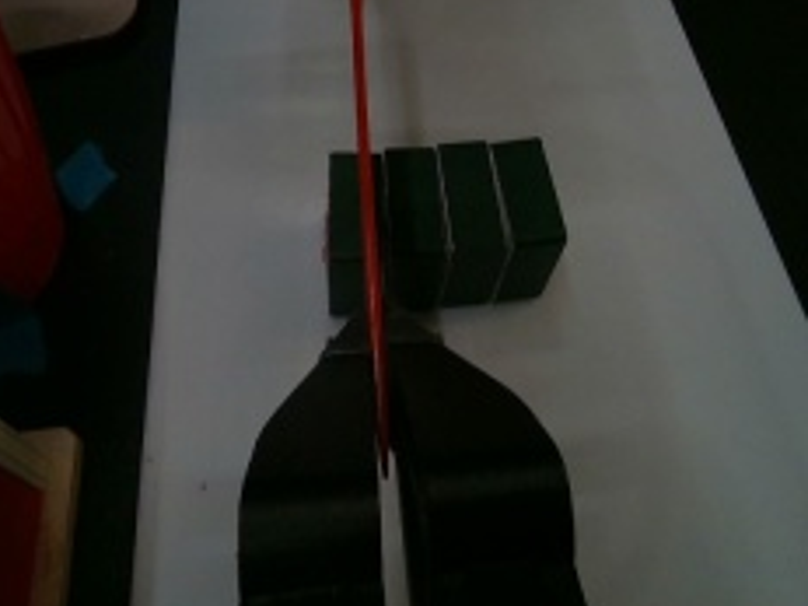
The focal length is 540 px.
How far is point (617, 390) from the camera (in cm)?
19.8
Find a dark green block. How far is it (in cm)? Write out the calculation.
Position in the image: (536, 229)
Opposite edges: (505, 220), (561, 218)
Size in pixels = sqrt((561 - 505)^2 + (220 - 218)^2) = 56 px
Actual size ≈ 1.9 cm
Depth = focal length * actual size / size in pixels = 540 * 1.9 / 56 = 18.3 cm
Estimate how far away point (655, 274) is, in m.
0.216
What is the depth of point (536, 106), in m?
0.252
